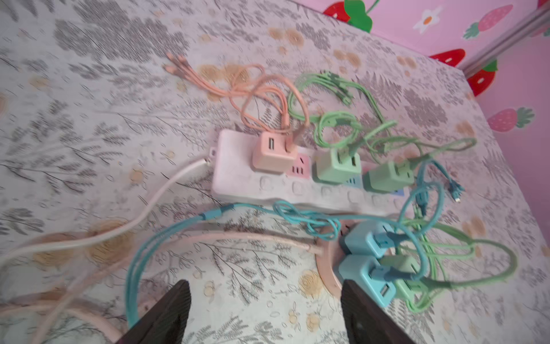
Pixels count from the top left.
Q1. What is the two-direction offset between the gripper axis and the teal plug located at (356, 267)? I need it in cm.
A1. 9.2 to the right, then 7.2 down

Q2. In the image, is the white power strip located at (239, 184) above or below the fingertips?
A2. above

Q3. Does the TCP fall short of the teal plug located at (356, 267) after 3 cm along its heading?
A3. yes

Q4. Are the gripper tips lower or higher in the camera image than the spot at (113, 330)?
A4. higher

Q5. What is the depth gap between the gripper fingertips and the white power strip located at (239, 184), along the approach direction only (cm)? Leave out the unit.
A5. 13.2

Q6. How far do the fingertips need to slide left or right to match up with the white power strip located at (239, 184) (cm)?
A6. 2.8 to the left

